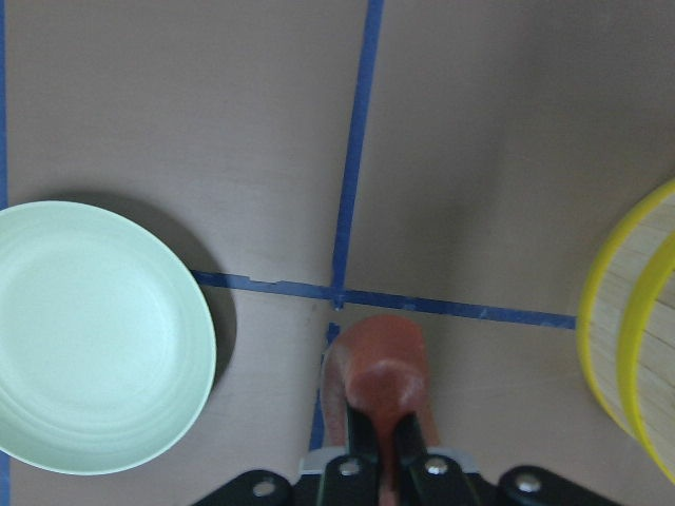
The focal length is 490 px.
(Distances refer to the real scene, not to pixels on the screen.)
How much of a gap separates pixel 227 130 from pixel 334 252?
112 mm

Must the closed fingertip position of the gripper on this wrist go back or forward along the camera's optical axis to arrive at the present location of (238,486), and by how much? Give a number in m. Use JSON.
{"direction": "back", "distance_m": 0.053}

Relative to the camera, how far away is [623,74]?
1.051 feet

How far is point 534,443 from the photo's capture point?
1.234ft

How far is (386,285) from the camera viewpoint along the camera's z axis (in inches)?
13.89

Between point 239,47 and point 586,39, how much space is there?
8.91 inches

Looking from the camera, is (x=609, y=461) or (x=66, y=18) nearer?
(x=66, y=18)

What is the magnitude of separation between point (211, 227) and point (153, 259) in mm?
45

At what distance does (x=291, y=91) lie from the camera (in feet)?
1.072

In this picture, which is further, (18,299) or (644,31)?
(18,299)

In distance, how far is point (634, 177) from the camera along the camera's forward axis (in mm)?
334

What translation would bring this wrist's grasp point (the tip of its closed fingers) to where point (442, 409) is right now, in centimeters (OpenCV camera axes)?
(6.5, 6.0, 21.1)

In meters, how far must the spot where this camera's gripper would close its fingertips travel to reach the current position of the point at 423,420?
0.022

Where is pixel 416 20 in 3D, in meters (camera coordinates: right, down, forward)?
(0.049, -0.152, 0.316)

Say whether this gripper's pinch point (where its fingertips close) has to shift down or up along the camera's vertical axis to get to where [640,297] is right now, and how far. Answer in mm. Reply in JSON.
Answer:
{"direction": "up", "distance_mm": 33}

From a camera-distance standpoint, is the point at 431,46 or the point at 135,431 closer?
the point at 431,46

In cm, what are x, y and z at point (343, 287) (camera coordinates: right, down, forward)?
(0.2, 2.3, 35.4)

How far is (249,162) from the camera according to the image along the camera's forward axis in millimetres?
337

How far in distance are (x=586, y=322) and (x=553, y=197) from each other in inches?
3.42

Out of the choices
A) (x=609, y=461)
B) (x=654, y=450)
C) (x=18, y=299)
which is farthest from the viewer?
(x=609, y=461)

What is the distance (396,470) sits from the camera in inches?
5.28

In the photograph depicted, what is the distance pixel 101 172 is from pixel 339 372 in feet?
0.854

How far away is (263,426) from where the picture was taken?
378 mm

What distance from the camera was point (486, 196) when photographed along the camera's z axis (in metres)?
0.339

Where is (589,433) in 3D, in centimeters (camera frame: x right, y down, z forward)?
(19.0, 13.7, 37.4)

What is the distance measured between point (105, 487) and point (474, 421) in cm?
29.7

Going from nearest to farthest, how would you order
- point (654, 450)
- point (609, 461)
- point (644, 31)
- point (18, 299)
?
point (654, 450), point (644, 31), point (18, 299), point (609, 461)
